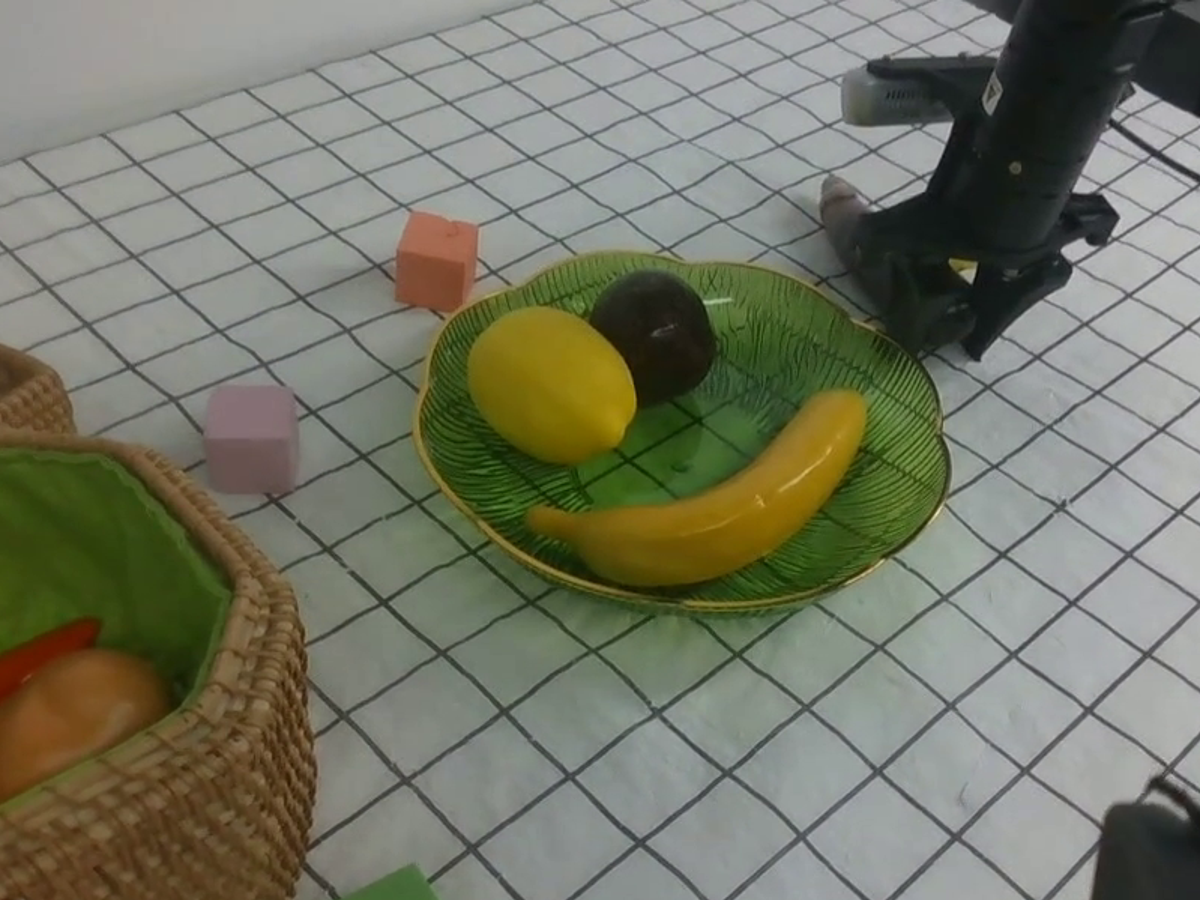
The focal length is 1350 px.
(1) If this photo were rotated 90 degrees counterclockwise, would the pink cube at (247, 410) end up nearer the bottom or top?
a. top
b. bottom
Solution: b
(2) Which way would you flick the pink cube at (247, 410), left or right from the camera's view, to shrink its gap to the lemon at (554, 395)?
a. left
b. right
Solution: b
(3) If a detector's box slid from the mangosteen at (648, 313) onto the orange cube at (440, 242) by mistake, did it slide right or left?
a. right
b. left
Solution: b
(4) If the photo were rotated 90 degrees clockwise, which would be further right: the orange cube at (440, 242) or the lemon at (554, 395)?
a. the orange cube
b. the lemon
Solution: a
